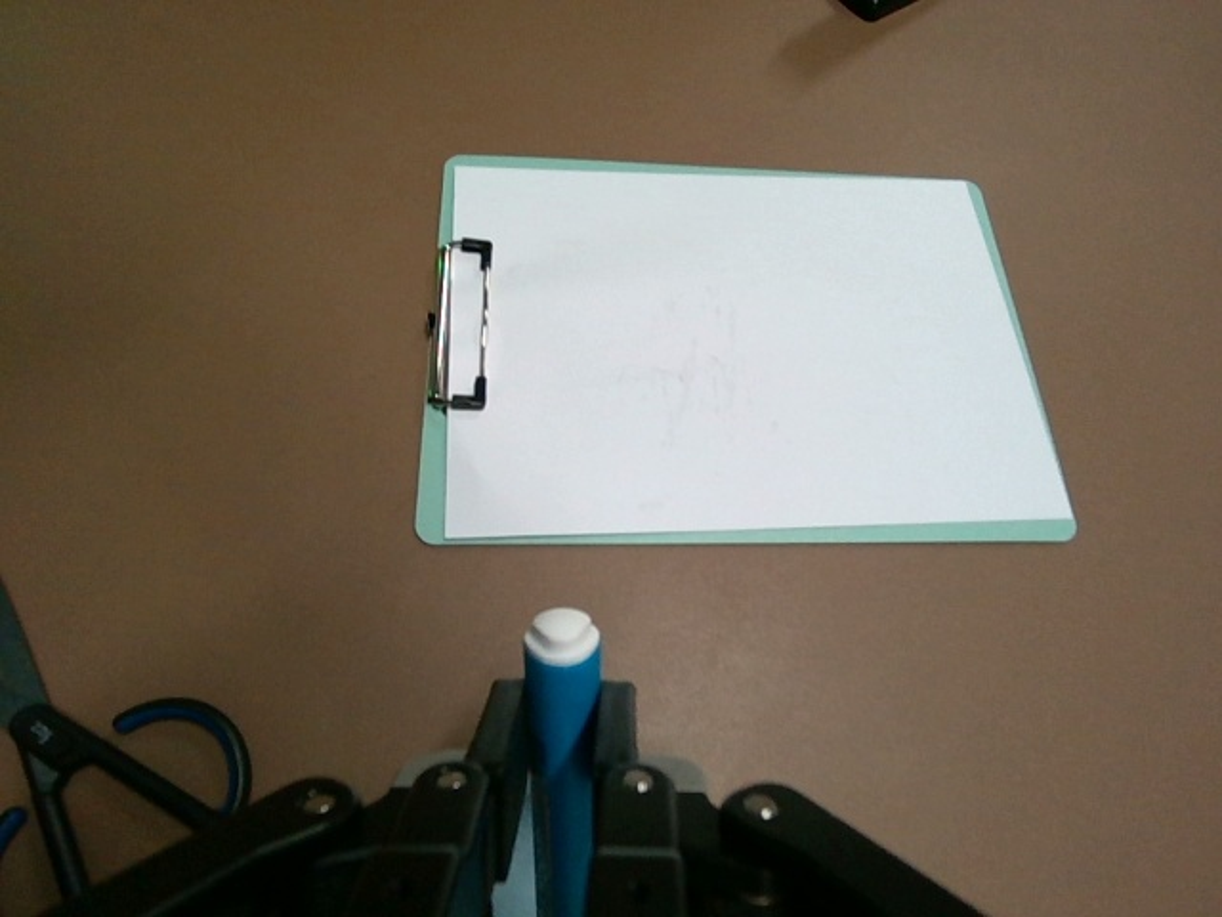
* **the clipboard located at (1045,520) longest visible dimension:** 30.9 centimeters.
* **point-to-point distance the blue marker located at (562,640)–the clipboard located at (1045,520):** 30.3 centimeters.
